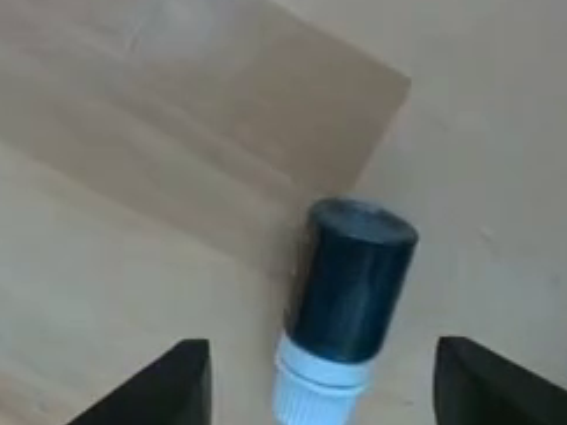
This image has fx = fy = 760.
Let me know the depth of the tiny bottle at (335,321). I need it in centimeters.

It's about 12.6 cm away.

What's the distance to the point at (391,103) from the camera position in centimeters?

Around 13.1 cm.

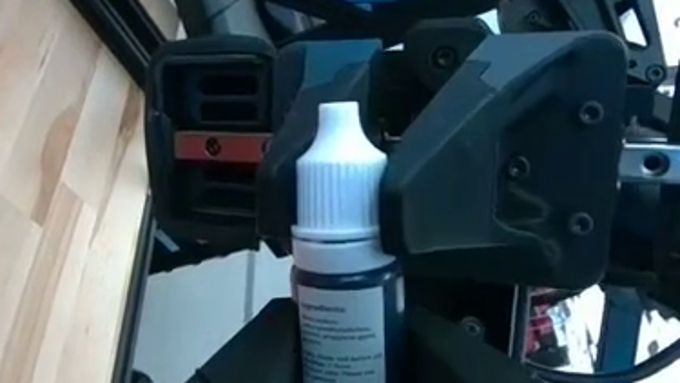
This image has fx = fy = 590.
Let me know the depth of the tiny bottle at (343,327). I need it in centimeters.

It's about 8.8 cm away.

What's the distance to the point at (145,253) from the camera position in centimeters?

Around 50.7 cm.

